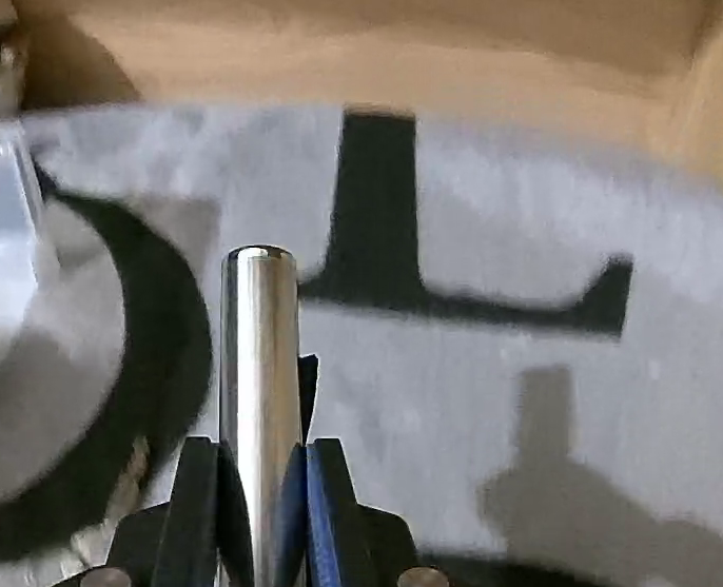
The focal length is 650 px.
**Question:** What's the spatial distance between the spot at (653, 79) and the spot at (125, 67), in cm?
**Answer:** approx. 34.4 centimeters

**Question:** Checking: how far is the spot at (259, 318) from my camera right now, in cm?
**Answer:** approx. 12.1 centimeters

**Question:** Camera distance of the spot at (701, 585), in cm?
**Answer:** approx. 18.7 centimeters

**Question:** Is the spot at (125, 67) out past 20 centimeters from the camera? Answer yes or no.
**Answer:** yes

